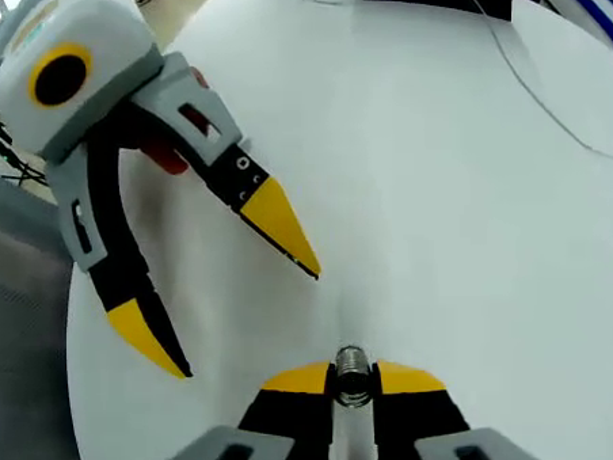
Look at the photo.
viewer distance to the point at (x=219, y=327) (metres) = 0.165
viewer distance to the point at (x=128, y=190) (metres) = 0.202
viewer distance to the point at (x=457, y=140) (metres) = 0.193
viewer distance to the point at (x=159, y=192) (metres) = 0.198
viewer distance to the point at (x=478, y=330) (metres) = 0.150
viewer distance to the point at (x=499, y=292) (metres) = 0.155
